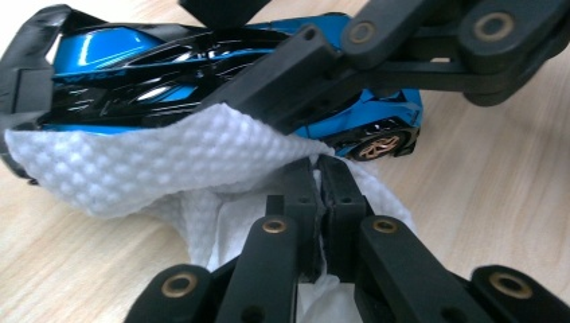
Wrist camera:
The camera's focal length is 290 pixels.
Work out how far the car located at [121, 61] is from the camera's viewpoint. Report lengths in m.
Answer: 0.096 m.
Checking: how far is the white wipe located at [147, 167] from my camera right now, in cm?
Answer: 6.4 cm.
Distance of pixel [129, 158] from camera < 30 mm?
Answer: No.
